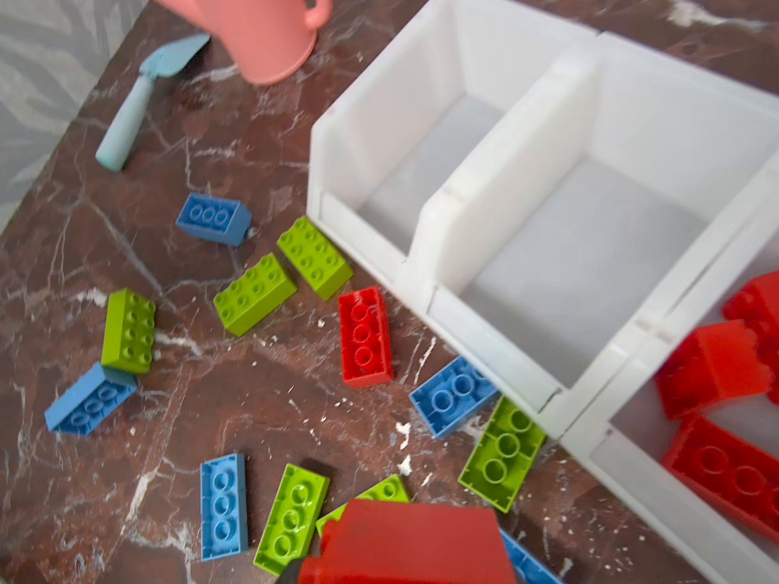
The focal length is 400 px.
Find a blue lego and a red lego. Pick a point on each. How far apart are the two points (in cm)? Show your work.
Blue lego: at (100, 391), depth ≈ 33.7 cm
Red lego: at (755, 489), depth ≈ 19.2 cm
Gap across the image ≈ 42.8 cm
Depth gap = 33.7 − 19.2 = 14.5 cm
Straight-line distance = √(gap across the image² + depth gap²) = √(42.8² + 14.5²) = 45.2 cm
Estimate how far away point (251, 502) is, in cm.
29.3
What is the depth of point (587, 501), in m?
0.231
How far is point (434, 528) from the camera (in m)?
0.088
